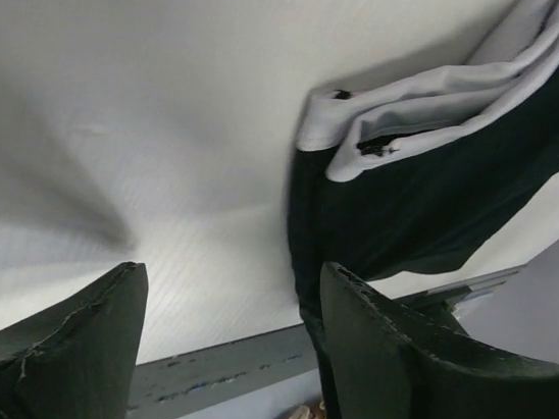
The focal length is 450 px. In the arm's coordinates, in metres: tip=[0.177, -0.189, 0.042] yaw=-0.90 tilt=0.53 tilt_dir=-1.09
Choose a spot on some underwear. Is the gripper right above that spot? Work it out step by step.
Underwear: pixel (430, 181)
Going straight down, the gripper lands at: (196, 215)
Error right in the image: about 0.102 m
Error up in the image: about -0.020 m (measured in the arm's xy plane; from this camera angle, the point appears above the landing spot)
Image right, in the arm's axes = (cos(yaw), sin(yaw)) = (cos(-0.90), sin(-0.90)) = (0.622, -0.783)
Image up, in the arm's axes = (-sin(yaw), cos(yaw)) = (0.783, 0.622)
Move = error right * image right + error up * image up = 0.102 * (0.622, -0.783) + (-0.020) * (0.783, 0.622) = (0.048, -0.092) m
Goal = tip + move = (0.177, -0.189) + (0.048, -0.092) = (0.225, -0.281) m
Length of the move = sqrt(0.048^2 + (-0.092)^2) = 0.104 m
Lined up (within 0.02 m)? 0.104 >= 0.02, so no
